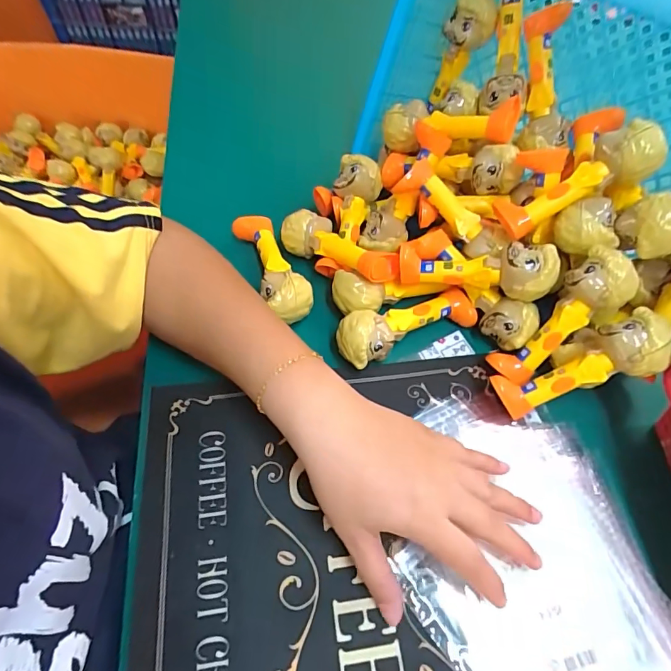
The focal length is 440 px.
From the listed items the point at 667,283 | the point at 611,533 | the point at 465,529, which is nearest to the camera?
the point at 465,529

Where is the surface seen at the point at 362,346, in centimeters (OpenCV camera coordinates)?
(2.2, 0.9, 34.8)

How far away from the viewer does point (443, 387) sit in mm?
371

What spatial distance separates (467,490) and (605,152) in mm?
279

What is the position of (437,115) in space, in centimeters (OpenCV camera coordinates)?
(9.6, -20.5, 41.3)

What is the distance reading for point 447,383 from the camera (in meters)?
0.373

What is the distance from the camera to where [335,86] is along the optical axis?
5.176 feet

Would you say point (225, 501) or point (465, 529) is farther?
point (225, 501)

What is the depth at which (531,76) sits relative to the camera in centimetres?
39.3

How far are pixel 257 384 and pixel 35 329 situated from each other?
0.464ft

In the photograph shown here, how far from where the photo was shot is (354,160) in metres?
0.430

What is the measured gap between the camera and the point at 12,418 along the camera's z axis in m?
0.225

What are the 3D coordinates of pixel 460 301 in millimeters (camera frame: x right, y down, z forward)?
(113, -30, 399)

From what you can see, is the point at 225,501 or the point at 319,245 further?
the point at 319,245

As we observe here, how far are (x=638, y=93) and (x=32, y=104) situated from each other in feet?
3.419

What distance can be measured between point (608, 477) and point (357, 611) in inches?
8.21

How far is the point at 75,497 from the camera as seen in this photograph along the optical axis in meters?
0.239

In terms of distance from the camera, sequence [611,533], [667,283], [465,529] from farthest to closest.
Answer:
1. [667,283]
2. [611,533]
3. [465,529]

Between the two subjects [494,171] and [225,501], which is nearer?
[225,501]

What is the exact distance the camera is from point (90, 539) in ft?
0.798

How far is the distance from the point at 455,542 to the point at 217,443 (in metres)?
0.183

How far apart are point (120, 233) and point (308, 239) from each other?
0.165m

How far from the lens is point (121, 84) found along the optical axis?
31.04 inches
